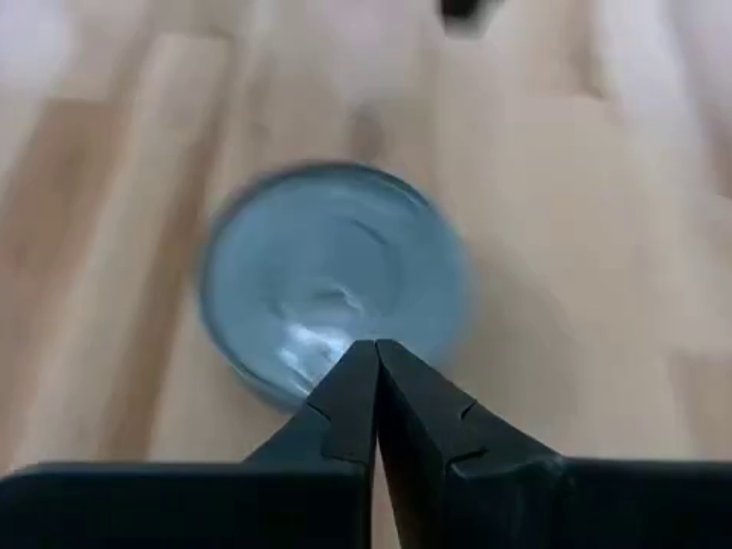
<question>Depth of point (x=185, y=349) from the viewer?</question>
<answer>17.5 cm.</answer>
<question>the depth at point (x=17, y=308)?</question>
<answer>17.6 cm.</answer>
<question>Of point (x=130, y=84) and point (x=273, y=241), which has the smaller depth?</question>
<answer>Point (x=273, y=241).</answer>
